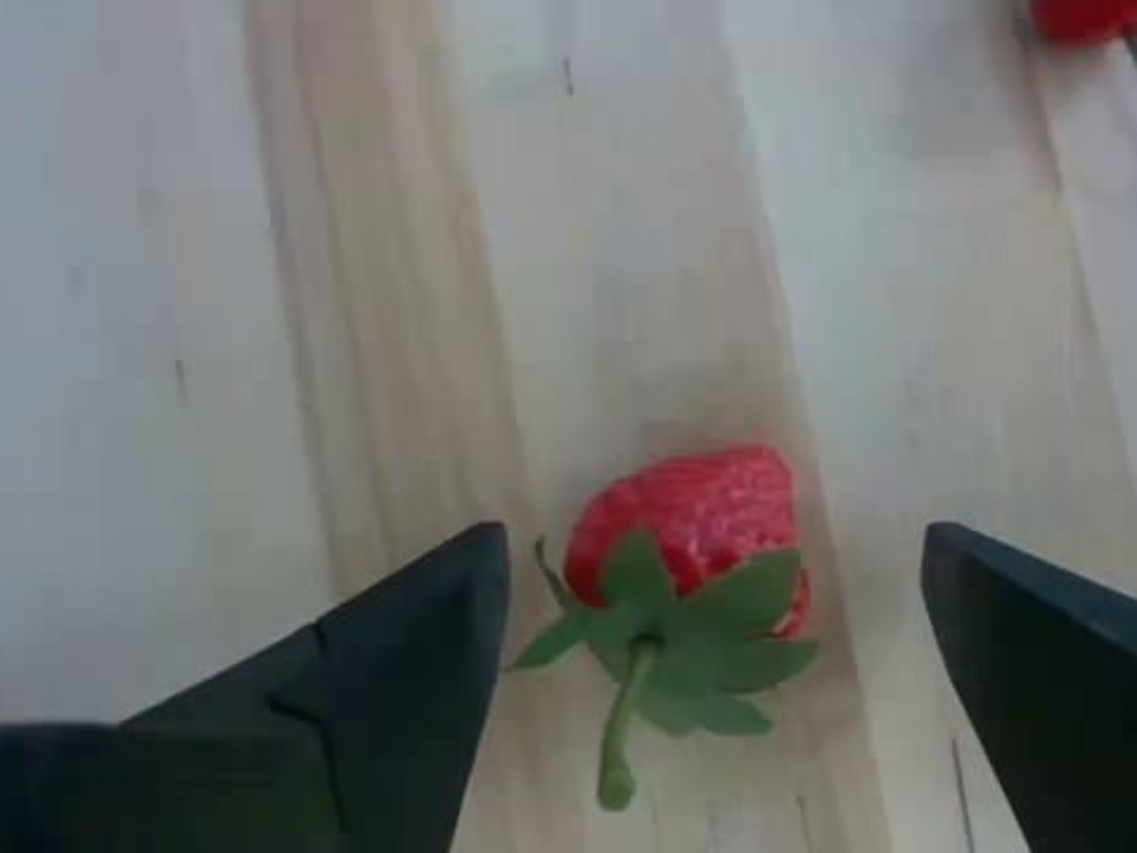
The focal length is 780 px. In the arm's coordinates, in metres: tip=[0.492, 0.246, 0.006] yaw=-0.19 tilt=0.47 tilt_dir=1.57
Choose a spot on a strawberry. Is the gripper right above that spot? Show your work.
Strawberry: at (681, 595)
Spot straight below the gripper: (741, 558)
Offset right in the picture ≈ -0.007 m
Offset up in the picture ≈ -0.003 m
Picture right, in the arm's axes = (cos(yaw), sin(yaw)) = (cos(-0.19), sin(-0.19)) = (0.982, -0.189)
Picture up, in the arm's axes = (-sin(yaw), cos(yaw)) = (0.189, 0.982)
Move = offset right × picture right + offset up × picture up = -0.007 × (0.982, -0.189) + (-0.003) × (0.189, 0.982) = (-0.007, -0.002) m
New position = tip + move = (0.492, 0.246) + (-0.007, -0.002) = (0.485, 0.244) m
Length of the move = √((-0.007)² + (-0.002)²) = 0.007 m
Lined up (within 0.02 m)? 0.007 < 0.02, so yes
